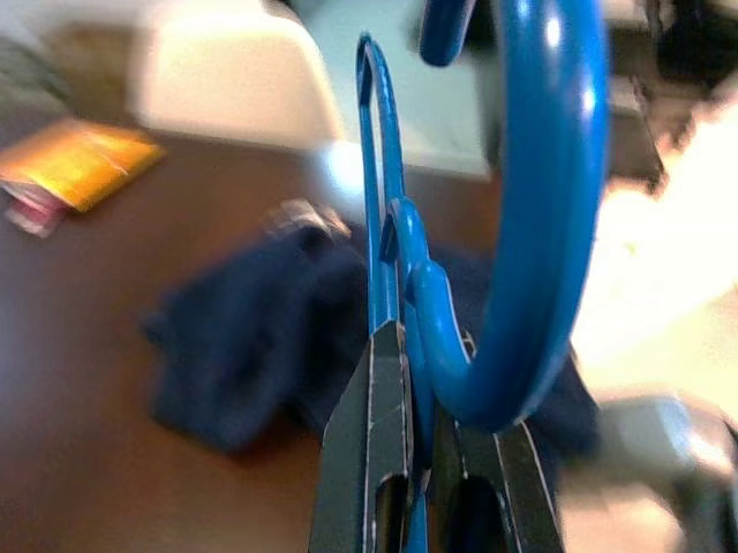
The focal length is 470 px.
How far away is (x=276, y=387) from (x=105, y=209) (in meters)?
0.34

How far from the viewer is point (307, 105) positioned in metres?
0.73

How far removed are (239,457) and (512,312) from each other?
31.6cm

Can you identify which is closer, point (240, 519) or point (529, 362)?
point (529, 362)

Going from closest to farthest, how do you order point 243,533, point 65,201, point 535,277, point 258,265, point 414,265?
point 535,277, point 414,265, point 243,533, point 258,265, point 65,201

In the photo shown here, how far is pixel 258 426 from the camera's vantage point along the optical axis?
30.9 centimetres

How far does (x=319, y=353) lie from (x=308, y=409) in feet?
0.13

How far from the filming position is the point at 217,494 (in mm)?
305

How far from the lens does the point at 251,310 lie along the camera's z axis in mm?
337

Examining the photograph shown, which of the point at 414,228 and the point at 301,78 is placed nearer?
the point at 414,228

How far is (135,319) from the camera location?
401 millimetres

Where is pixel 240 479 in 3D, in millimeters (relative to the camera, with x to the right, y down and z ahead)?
(-88, 136, 311)

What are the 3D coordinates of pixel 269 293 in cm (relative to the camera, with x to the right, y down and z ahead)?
(-7.5, 1.3, 34.1)

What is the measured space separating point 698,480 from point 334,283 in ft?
0.92

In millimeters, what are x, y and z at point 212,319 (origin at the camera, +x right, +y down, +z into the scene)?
(-119, 33, 349)

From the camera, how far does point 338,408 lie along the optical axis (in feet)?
0.25

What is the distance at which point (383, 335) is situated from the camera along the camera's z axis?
90mm

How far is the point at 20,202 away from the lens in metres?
0.51

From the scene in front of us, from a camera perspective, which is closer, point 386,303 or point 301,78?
point 386,303

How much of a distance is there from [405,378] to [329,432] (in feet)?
0.05

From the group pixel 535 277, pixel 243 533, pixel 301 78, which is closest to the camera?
pixel 535 277

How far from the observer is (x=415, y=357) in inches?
3.27

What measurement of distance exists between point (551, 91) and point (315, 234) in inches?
13.03
